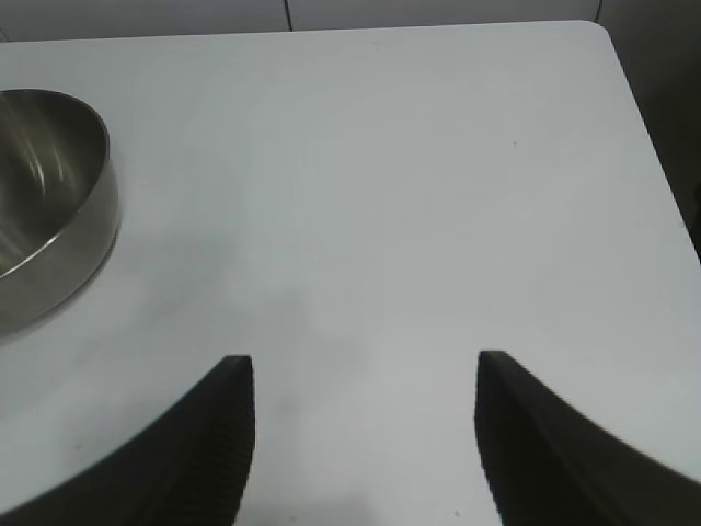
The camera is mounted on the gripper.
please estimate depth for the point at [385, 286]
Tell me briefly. It's about 38.6 centimeters away.
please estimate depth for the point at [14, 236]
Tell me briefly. It's about 42.8 centimeters away.
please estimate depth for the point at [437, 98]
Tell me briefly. It's about 52.7 centimeters away.
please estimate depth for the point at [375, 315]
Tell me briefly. It's about 37.0 centimeters away.
